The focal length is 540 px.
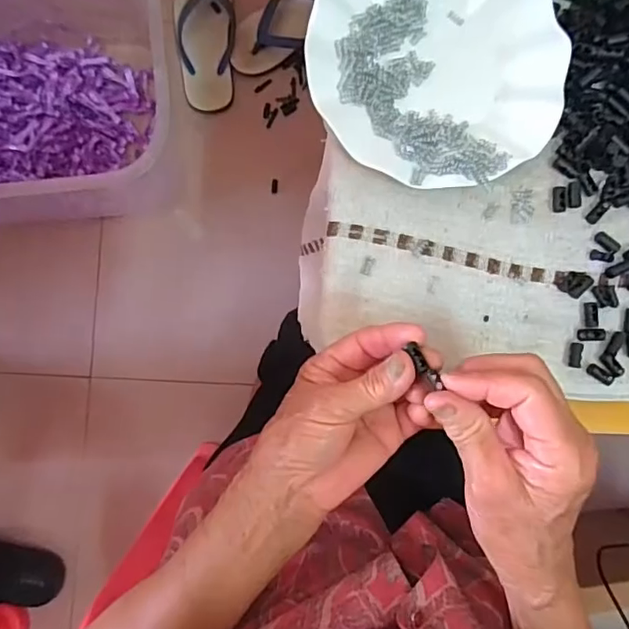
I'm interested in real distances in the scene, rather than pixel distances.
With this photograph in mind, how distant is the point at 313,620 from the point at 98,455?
1.984 feet

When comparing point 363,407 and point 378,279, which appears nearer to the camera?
point 363,407

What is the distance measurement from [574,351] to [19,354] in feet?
2.577

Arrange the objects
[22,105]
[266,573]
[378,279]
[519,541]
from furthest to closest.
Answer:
[22,105], [378,279], [266,573], [519,541]

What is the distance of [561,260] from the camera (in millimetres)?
397

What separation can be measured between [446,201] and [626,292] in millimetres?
151

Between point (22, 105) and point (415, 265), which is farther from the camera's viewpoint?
point (22, 105)

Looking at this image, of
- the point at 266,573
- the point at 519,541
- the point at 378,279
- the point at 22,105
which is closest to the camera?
the point at 519,541

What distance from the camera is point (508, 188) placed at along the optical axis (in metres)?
0.399

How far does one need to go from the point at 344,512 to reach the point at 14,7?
89.3 centimetres

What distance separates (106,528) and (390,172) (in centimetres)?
73.2

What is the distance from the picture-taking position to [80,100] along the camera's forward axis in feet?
2.761

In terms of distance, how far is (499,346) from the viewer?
391 mm

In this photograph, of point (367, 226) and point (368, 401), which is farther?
point (367, 226)

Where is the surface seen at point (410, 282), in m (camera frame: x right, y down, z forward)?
(0.070, -0.024, 0.390)

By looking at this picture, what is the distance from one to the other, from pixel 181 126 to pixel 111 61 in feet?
0.486

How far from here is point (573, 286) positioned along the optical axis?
391 mm

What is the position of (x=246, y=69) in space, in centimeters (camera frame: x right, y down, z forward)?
(-11.0, -40.1, 88.1)

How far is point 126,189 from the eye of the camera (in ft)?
2.829

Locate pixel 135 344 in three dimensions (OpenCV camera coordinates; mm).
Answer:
(-289, 49, 872)

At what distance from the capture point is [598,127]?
0.391 meters

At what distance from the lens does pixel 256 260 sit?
35.73 inches

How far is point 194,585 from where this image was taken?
318 millimetres
